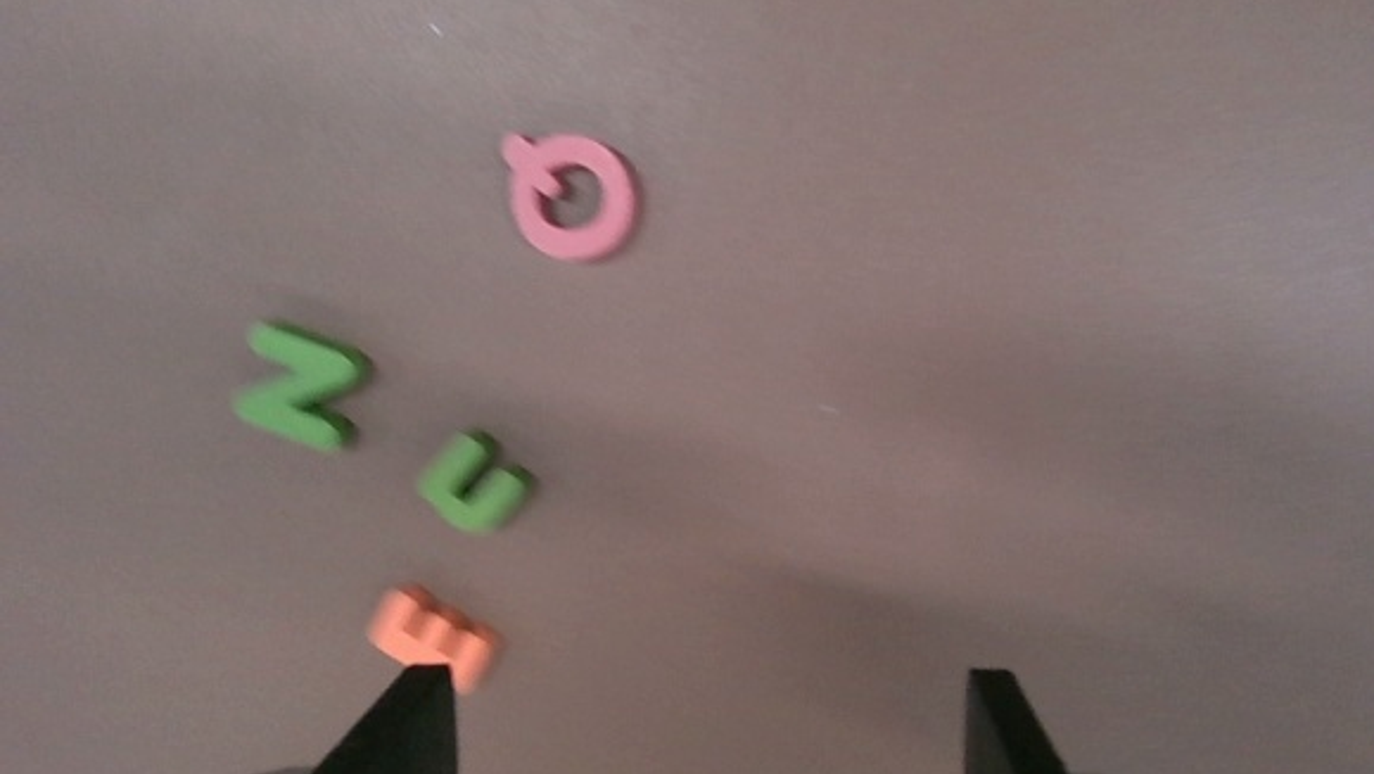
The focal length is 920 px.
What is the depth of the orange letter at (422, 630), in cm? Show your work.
Real span ≈ 4.0 cm
Endpoints: (376, 608), (491, 665)
Apparent span = sqrt((491 - 376)^2 + (665 - 608)^2) = 128 px
Distance = focal length * real span / apparent span = 920 * 4.0 / 128 = 28.8 cm
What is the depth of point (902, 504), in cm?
25.8
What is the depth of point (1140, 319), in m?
0.244
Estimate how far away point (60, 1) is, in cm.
25.3
